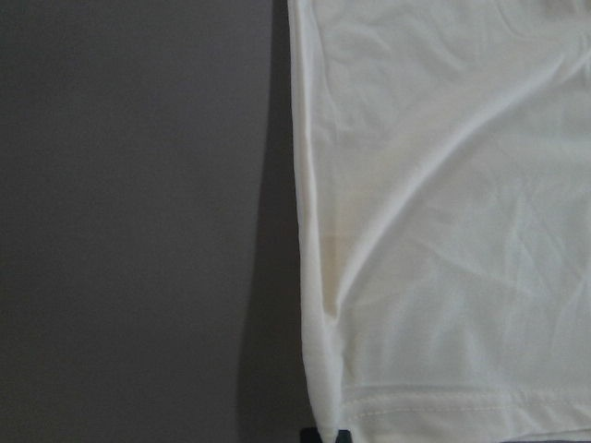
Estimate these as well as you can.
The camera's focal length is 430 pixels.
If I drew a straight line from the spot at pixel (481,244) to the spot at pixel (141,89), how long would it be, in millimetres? 164 millimetres
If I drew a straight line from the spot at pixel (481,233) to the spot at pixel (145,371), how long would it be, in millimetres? 158 millimetres
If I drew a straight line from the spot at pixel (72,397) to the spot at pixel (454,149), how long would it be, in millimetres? 188 millimetres
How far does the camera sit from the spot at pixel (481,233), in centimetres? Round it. 20 centimetres
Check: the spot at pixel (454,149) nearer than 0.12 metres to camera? no
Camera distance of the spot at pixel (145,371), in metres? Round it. 0.16 metres
